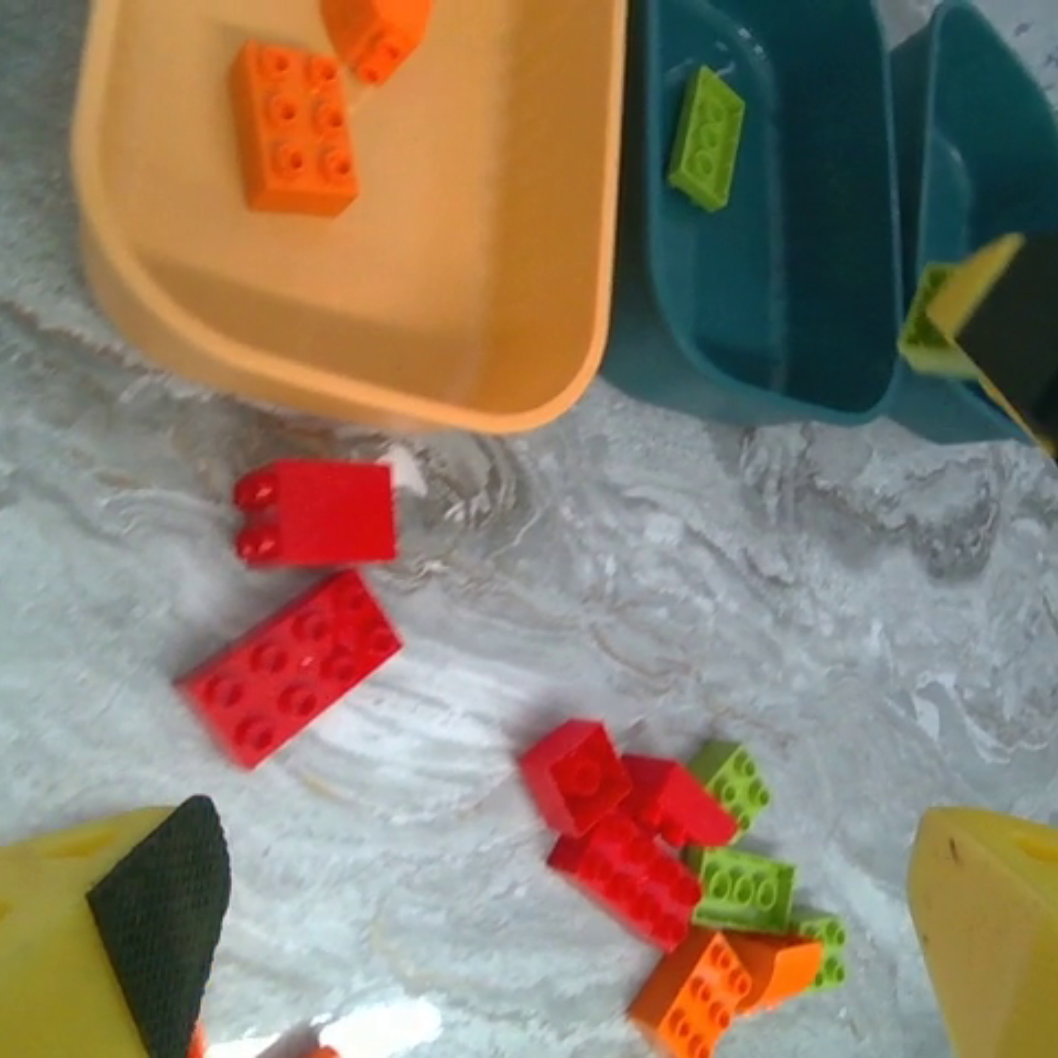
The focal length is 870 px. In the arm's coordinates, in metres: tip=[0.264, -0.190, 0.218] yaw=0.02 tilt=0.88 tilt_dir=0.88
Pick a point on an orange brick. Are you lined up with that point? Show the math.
Orange brick: at (373, 34)
Where the gripper would land, going straight down: (128, 748)
Error right in the picture ≈ 0.052 m
Error up in the picture ≈ 0.241 m
Picture right, in the arm's axes = (cos(yaw), sin(yaw)) = (cos(0.02), sin(0.02)) = (1.000, 0.020)
Picture up, in the arm's axes = (-sin(yaw), cos(yaw)) = (-0.020, 1.000)
Move = error right * picture right + error up * picture up = 0.052 * (1.000, 0.020) + 0.241 * (-0.020, 1.000) = (0.047, 0.242) m
New position = tip + move = (0.264, -0.190) + (0.047, 0.242) = (0.311, 0.052) m
Distance to move = sqrt(0.047^2 + 0.242^2) = 0.247 m
Lined up (within 0.02 m)? 0.247 >= 0.02, so no
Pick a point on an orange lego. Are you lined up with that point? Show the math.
Orange lego: at (285, 89)
Where the gripper would land, going straight down: (128, 748)
Error right in the picture ≈ 0.024 m
Error up in the picture ≈ 0.209 m
Picture right, in the arm's axes = (cos(yaw), sin(yaw)) = (cos(0.02), sin(0.02)) = (1.000, 0.020)
Picture up, in the arm's axes = (-sin(yaw), cos(yaw)) = (-0.020, 1.000)
Move = error right * picture right + error up * picture up = 0.024 * (1.000, 0.020) + 0.209 * (-0.020, 1.000) = (0.020, 0.209) m
New position = tip + move = (0.264, -0.190) + (0.020, 0.209) = (0.284, 0.019) m
Distance to move = sqrt(0.020^2 + 0.209^2) = 0.210 m
Lined up (within 0.02 m)? 0.210 >= 0.02, so no
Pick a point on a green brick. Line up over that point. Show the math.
Green brick: at (710, 115)
Where the gripper would land, going straight down: (128, 748)
Error right in the picture ≈ 0.235 m
Error up in the picture ≈ 0.294 m
Picture right, in the arm's axes = (cos(yaw), sin(yaw)) = (cos(0.02), sin(0.02)) = (1.000, 0.020)
Picture up, in the arm's axes = (-sin(yaw), cos(yaw)) = (-0.020, 1.000)
Move = error right * picture right + error up * picture up = 0.235 * (1.000, 0.020) + 0.294 * (-0.020, 1.000) = (0.229, 0.299) m
New position = tip + move = (0.264, -0.190) + (0.229, 0.299) = (0.493, 0.109) m
Distance to move = sqrt(0.229^2 + 0.299^2) = 0.377 m
Lined up to begin with (within 0.02 m)? 0.377 >= 0.02, so no
